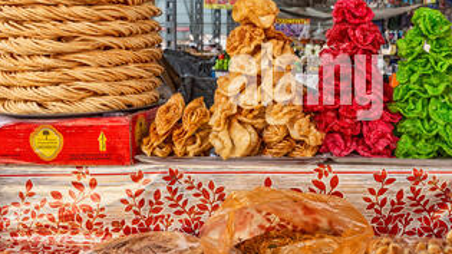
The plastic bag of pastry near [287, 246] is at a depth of 1.17 m.
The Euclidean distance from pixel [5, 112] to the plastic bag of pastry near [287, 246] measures 0.82 m.
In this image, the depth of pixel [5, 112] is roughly 1.41 m.
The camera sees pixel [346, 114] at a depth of 1.48 m.
